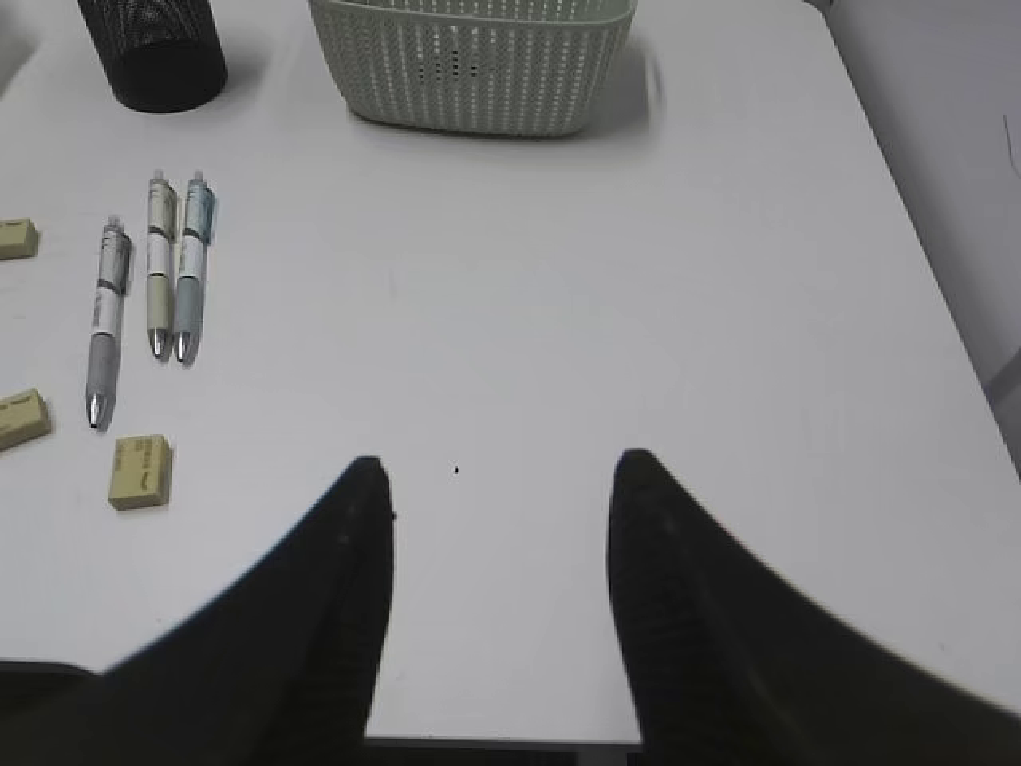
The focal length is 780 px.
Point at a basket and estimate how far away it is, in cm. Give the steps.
Pixel: (471, 64)
Endpoints: (329, 69), (610, 69)
Span in the image = 610 - 329 = 281 px
True span ≈ 17.1 cm
Distance from the camera = focal length · true span / span in the image = 780 · 17.1 / 281 = 47.5 cm
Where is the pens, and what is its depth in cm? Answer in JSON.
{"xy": [152, 280], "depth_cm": 41.2}
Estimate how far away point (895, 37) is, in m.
0.566
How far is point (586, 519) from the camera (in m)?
0.352
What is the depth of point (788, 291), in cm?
44.1
